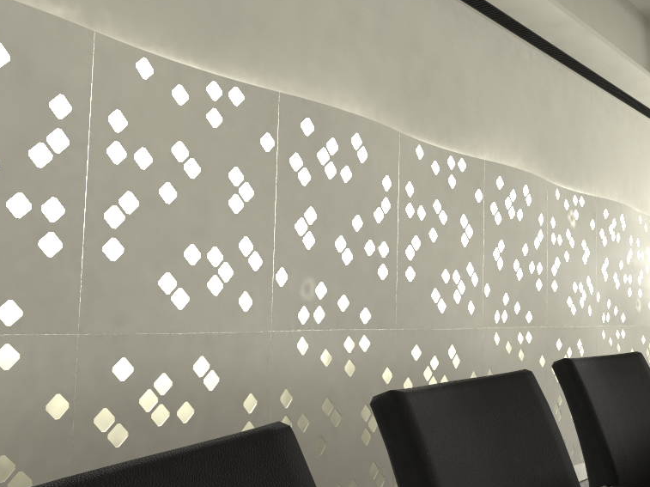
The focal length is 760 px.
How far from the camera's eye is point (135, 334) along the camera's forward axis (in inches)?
65.5

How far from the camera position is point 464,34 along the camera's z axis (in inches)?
119

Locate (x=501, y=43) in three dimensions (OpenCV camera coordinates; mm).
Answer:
(747, -851, 3279)

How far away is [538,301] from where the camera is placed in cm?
338

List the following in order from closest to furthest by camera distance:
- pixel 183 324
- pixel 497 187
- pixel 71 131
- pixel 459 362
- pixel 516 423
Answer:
pixel 516 423
pixel 71 131
pixel 183 324
pixel 459 362
pixel 497 187

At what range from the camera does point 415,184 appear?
2.62 metres

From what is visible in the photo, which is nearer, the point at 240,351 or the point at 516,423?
the point at 516,423

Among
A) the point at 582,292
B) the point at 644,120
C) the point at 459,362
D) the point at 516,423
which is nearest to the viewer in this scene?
the point at 516,423

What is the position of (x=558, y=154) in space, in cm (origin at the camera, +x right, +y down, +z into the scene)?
(112, -43, 373)

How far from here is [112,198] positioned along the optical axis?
164 cm

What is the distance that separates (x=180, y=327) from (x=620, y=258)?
10.1ft

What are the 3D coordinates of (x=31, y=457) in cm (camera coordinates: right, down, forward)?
(-58, 42, 148)

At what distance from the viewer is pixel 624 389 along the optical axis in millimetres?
1589

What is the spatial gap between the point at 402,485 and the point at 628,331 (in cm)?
385

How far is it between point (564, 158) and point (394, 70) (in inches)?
58.5

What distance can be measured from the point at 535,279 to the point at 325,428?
59.3 inches

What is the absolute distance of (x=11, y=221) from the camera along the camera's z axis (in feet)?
4.80

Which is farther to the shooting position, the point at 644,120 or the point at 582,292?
the point at 644,120

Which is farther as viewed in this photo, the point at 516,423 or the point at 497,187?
the point at 497,187

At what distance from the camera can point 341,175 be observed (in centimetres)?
227

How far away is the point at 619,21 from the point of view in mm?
4469

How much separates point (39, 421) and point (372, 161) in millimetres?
1302

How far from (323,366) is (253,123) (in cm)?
73
